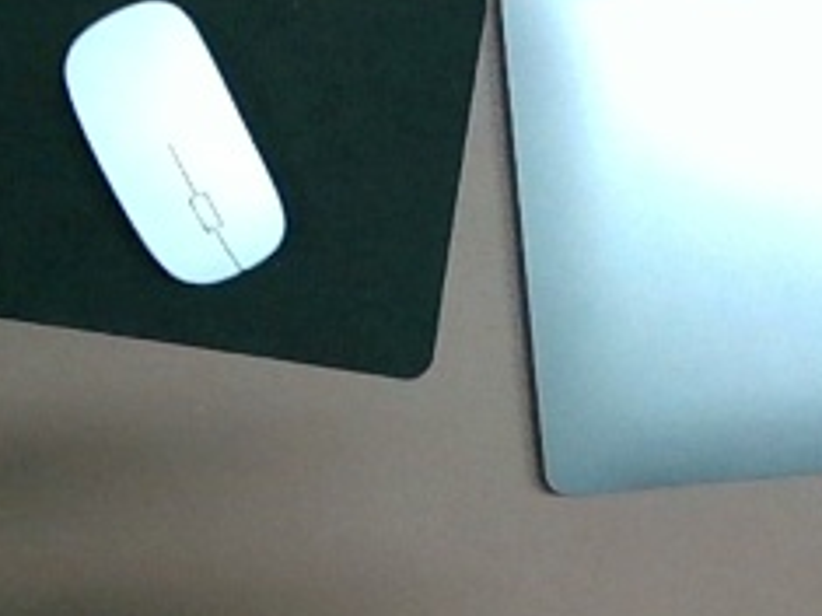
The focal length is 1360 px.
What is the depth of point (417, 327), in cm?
55.0
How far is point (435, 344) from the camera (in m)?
0.551
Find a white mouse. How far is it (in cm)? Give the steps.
Location: (145, 85)
Endpoints: (108, 15), (236, 271)
Span in the image = √((236 - 108)² + (271 - 15)²) = 286 px
Actual span ≈ 11.0 cm
Depth = focal length · actual span / span in the image = 1360 · 11.0 / 286 = 52.3 cm
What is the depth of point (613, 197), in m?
0.541
